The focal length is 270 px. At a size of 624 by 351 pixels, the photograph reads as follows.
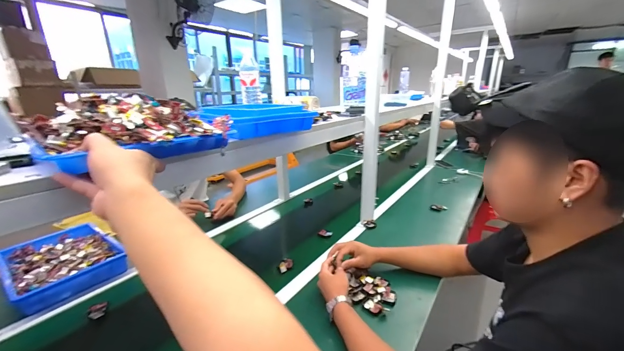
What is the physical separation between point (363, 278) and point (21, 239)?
112.3 cm

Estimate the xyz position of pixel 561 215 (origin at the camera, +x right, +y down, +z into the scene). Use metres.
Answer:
(0.357, 0.057, 0.392)

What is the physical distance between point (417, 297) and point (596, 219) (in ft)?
1.30

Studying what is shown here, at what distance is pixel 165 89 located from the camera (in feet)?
8.03

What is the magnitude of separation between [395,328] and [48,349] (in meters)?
0.79

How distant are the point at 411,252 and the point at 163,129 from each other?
2.146ft

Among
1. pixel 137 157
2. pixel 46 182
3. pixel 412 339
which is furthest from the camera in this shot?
pixel 412 339

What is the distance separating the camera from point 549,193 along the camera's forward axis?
15.48 inches

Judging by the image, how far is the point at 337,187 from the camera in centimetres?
144.9

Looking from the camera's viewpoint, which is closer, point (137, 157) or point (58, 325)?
point (137, 157)

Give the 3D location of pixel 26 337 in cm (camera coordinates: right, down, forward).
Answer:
(-65.6, 37.2, 62.7)

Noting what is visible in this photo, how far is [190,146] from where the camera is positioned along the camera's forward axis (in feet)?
1.34

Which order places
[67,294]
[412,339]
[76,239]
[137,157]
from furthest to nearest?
[76,239]
[67,294]
[412,339]
[137,157]

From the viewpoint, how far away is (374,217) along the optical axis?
3.484ft

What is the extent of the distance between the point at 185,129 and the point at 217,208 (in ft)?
2.37

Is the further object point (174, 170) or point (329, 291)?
point (174, 170)

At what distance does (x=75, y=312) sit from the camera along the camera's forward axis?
2.251 ft

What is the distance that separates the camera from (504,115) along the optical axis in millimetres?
420

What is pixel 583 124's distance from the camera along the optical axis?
0.37 metres

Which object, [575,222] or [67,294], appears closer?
[575,222]

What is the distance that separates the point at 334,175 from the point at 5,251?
1.25m

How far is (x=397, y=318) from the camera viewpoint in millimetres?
628

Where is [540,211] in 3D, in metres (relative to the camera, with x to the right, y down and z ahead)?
(0.342, 0.054, 0.408)
